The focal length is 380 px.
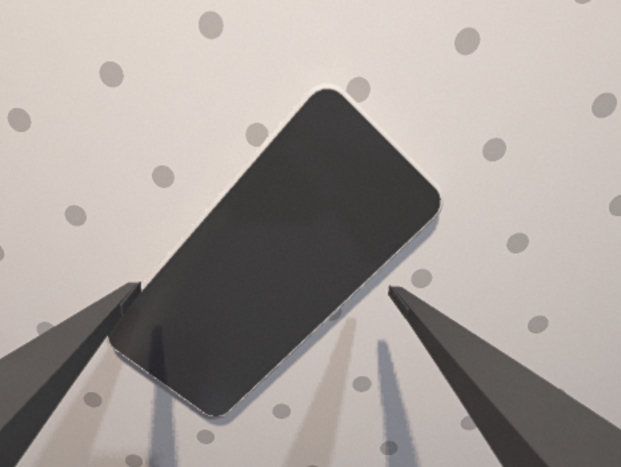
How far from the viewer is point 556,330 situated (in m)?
0.196

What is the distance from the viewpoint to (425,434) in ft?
0.684

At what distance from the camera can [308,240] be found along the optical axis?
164 millimetres

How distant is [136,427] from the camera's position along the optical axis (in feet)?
0.633

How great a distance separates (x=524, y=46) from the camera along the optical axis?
0.158 meters

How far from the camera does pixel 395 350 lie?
0.192m

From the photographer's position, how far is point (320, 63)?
0.500 feet

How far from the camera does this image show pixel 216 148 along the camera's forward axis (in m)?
0.157
